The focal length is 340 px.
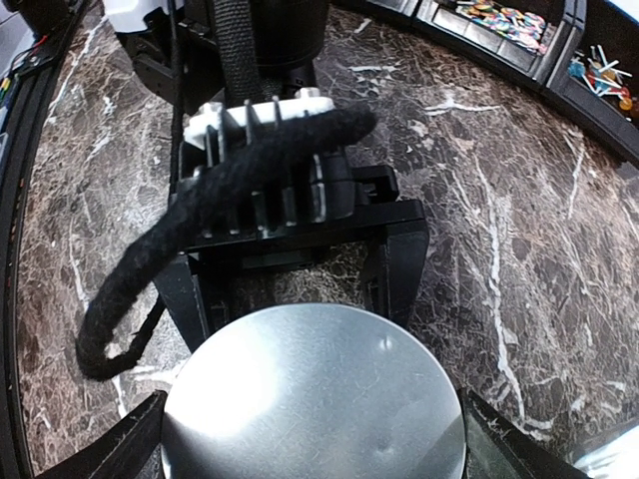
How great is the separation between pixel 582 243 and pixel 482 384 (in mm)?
130

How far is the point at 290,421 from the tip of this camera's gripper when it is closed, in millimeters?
14

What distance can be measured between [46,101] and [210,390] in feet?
1.217

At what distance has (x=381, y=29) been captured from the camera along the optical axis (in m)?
0.277

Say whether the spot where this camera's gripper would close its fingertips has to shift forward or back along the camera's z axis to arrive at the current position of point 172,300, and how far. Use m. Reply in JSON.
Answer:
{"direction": "forward", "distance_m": 0.037}

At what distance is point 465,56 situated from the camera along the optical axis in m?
0.254

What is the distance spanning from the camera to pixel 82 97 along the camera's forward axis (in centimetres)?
26.7

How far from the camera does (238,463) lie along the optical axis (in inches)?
2.99

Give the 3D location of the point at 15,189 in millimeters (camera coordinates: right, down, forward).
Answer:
(-273, -47, 233)

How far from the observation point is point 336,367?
87mm

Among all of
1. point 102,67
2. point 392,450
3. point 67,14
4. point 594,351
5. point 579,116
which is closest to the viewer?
point 392,450

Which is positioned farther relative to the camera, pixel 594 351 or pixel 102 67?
pixel 102 67

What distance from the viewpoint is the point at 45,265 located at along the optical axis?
0.674 feet

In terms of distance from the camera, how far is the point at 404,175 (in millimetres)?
218

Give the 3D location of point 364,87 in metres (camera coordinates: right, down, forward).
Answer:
(0.043, -0.120, 0.248)

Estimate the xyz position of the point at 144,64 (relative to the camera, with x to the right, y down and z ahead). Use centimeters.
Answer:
(-10.3, -10.9, 17.6)

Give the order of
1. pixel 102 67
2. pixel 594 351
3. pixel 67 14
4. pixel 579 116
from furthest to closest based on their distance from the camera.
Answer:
pixel 67 14
pixel 102 67
pixel 579 116
pixel 594 351

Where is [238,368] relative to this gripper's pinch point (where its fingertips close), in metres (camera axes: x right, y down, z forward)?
(-0.020, -0.017, -0.007)

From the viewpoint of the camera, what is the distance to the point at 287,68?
0.463ft

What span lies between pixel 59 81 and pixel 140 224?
0.244 meters

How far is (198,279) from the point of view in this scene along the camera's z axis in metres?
0.134

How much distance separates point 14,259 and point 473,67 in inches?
16.89

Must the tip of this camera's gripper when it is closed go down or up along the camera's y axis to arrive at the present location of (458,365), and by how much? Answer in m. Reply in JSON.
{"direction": "down", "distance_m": 0.020}

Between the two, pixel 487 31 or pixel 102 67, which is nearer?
pixel 487 31

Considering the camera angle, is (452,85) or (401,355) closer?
(401,355)

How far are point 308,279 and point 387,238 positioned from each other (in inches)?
3.00

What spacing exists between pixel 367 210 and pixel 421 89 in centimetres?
17.0
